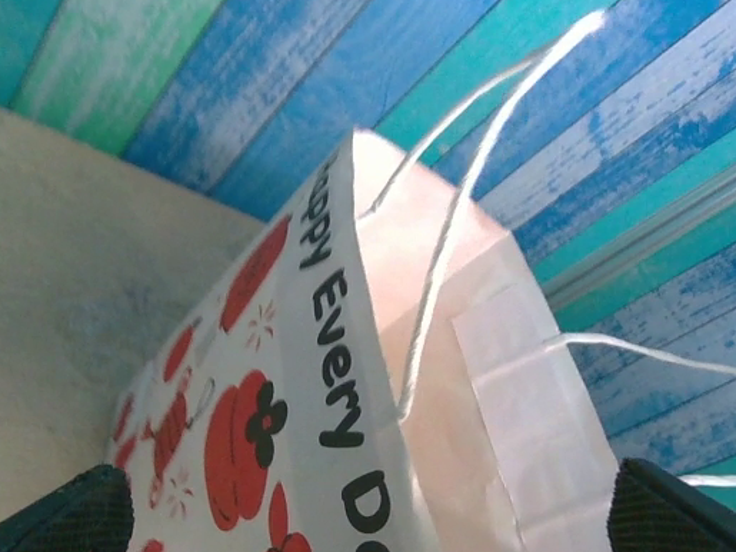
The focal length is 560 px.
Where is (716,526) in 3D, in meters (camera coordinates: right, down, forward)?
(0.043, 0.031, 0.067)

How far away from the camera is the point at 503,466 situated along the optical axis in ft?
0.852

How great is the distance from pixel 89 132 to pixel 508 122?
42.3cm

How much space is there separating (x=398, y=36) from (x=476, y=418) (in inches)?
14.62

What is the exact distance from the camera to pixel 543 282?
891mm

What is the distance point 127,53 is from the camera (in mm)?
466

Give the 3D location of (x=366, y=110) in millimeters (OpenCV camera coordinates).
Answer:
(-1, -165, 566)

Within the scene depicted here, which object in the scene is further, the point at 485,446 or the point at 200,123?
the point at 200,123

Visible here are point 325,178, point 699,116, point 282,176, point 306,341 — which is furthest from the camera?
point 699,116

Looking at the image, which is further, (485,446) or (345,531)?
(485,446)

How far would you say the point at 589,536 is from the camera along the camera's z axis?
222mm

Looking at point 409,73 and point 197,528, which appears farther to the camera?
point 409,73

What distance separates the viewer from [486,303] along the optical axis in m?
0.299

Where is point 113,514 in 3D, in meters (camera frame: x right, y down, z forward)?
(-0.042, 0.039, 0.089)

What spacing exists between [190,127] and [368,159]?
1.101 ft

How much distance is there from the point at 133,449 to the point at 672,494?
286 mm

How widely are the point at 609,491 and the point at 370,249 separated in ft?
0.525

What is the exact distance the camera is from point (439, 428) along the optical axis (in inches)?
11.36

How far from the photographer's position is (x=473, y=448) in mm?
273

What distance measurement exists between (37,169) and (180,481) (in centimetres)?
33.1

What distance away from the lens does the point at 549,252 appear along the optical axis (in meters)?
0.828

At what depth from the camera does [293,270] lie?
0.215 m

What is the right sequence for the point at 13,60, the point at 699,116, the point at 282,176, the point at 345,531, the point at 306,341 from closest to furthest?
the point at 345,531, the point at 306,341, the point at 13,60, the point at 282,176, the point at 699,116
